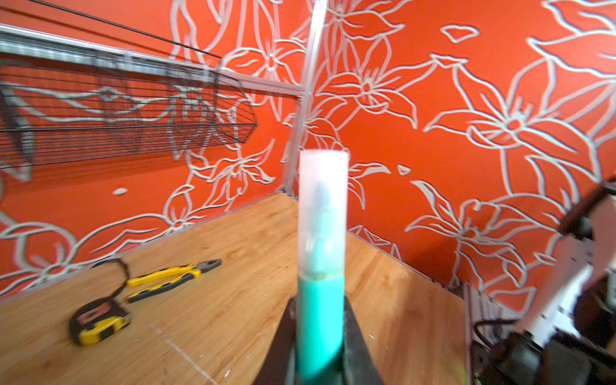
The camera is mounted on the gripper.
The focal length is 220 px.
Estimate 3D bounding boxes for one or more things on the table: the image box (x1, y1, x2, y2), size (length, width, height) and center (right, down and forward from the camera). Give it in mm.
- yellow tape measure: [69, 259, 130, 346], [79, 69, 35], [-338, 198, 380] mm
- yellow pliers: [126, 259, 222, 303], [168, 47, 18], [-279, 172, 480] mm

